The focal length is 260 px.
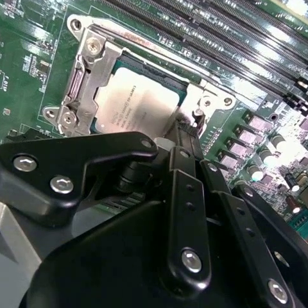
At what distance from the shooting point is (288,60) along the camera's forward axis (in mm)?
135

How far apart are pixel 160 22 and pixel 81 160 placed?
8.5cm

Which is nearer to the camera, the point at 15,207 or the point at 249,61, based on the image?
the point at 15,207

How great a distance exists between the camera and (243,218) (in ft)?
0.300

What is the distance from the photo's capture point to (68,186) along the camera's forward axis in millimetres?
74

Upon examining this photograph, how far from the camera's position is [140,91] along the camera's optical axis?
0.141 metres

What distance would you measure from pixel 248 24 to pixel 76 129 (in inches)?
4.46

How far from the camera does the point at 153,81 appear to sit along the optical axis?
137 millimetres

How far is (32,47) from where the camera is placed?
0.458ft

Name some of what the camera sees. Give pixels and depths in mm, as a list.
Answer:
- cpu cover (95, 84): 142 mm

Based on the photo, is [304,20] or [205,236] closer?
[205,236]

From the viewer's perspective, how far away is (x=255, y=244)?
0.081m

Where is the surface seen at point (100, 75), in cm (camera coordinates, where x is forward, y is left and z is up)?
(13.9, 2.9, 4.3)

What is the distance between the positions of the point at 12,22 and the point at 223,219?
14.2 centimetres

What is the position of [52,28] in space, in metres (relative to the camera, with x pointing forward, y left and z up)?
(0.134, 0.054, 0.066)

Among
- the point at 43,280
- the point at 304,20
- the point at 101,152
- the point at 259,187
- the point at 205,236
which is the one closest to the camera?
the point at 43,280

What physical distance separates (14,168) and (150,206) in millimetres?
43

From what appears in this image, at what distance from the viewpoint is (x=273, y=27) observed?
0.127 m
